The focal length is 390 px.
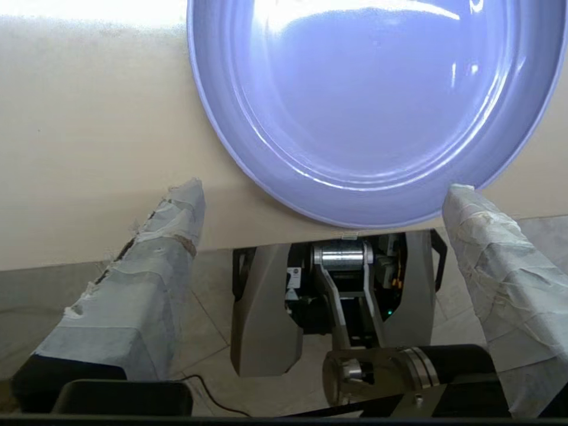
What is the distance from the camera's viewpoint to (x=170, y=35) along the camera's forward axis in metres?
0.200

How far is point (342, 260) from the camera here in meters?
1.036

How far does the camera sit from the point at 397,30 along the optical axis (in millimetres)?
208

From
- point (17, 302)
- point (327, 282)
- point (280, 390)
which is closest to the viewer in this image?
point (327, 282)

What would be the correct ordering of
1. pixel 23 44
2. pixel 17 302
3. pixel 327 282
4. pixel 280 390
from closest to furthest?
pixel 23 44 < pixel 327 282 < pixel 17 302 < pixel 280 390

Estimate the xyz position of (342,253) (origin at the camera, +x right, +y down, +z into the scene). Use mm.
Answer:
(162, 110, 1039)

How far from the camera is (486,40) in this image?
0.215 m

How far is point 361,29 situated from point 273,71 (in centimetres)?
5.2

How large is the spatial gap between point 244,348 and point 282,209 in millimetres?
902

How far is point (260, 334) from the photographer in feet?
3.421

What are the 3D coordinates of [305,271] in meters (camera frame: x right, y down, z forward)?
(0.060, 0.159, 1.043)

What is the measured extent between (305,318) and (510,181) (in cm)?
89.6

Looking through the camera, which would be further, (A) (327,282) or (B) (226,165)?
(A) (327,282)

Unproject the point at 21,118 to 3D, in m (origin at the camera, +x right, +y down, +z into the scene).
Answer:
(-0.135, -0.049, 0.202)

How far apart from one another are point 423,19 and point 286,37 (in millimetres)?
77

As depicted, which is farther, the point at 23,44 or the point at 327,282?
the point at 327,282

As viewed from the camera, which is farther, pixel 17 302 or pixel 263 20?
pixel 17 302

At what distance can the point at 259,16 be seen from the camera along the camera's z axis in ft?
0.645

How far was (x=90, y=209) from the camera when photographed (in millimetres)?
220

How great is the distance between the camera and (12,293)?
1.142m

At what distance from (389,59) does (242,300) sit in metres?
0.878

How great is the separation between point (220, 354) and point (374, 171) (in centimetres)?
121.4

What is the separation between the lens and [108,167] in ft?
0.705
